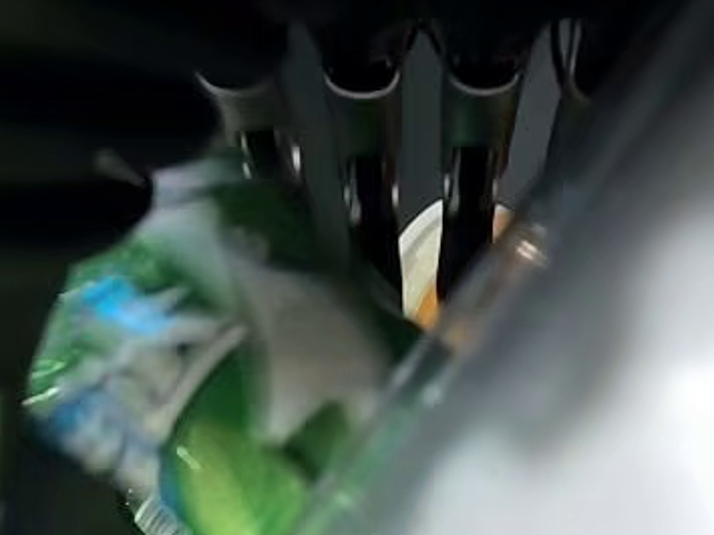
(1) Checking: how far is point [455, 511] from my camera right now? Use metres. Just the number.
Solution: 0.109
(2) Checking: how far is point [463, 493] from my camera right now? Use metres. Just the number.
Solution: 0.109
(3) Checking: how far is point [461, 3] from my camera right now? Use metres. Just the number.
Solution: 0.073
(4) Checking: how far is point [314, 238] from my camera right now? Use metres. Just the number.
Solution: 0.122
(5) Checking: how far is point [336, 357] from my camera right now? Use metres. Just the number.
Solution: 0.113
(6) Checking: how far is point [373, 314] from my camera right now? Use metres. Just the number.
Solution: 0.114
